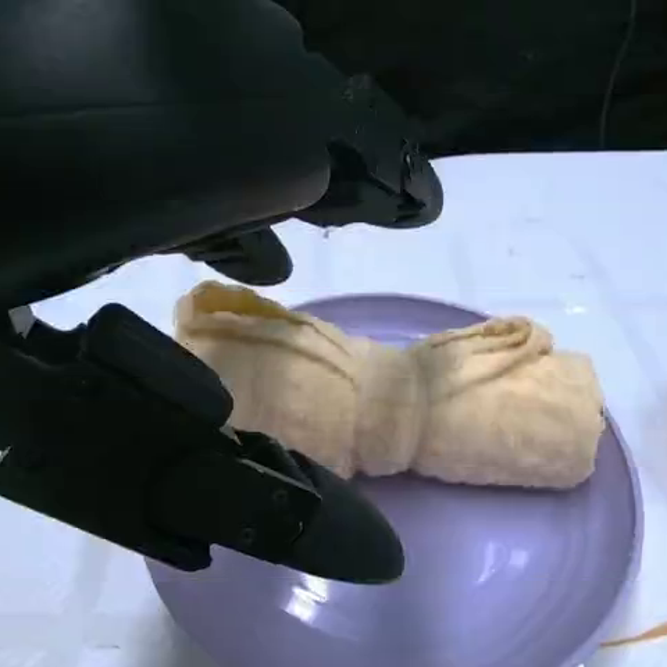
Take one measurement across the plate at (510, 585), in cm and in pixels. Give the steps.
Actual size ≈ 15.5 cm
Edge pixels: (193, 637), (640, 530)
Size in the image = √((640 - 193)² + (637 - 530)²) = 460 px
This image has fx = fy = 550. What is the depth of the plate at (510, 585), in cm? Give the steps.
Depth = focal length × actual size / size in the image = 550 × 15.5 / 460 = 18.5 cm
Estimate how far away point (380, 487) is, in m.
0.232
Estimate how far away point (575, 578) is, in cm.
19.3
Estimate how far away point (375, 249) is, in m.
0.374
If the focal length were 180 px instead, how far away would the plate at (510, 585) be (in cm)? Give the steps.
Depth = focal length × actual size / size in the image = 180 × 15.5 / 460 = 6.1 cm
